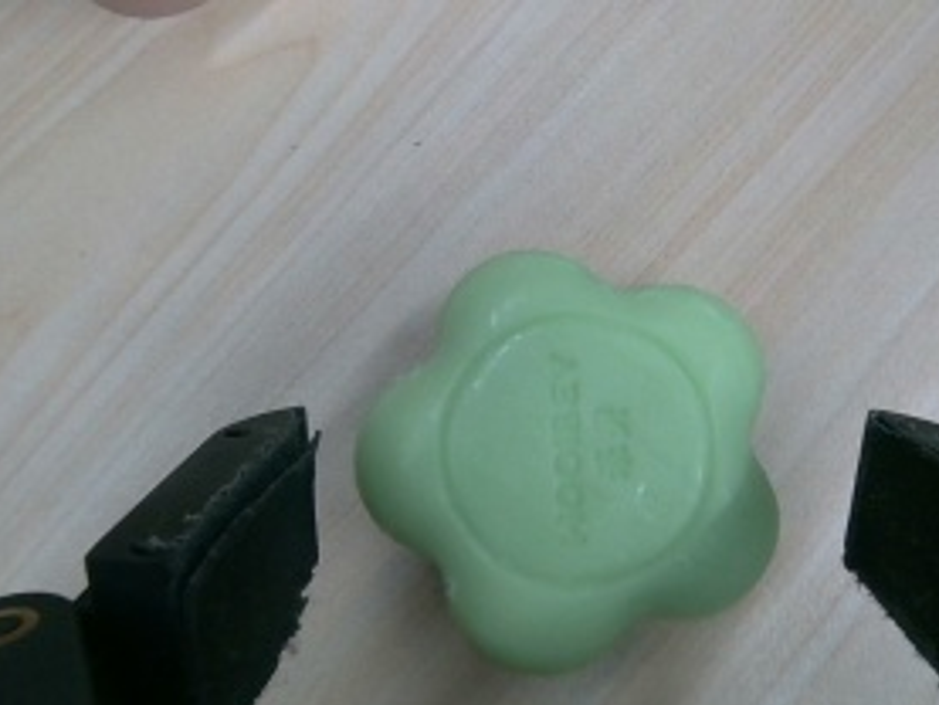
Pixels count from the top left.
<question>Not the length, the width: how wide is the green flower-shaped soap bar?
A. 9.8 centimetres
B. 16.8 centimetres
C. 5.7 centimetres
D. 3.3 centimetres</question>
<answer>C.</answer>
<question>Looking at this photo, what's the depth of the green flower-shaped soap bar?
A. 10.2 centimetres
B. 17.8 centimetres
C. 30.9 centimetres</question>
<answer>A.</answer>
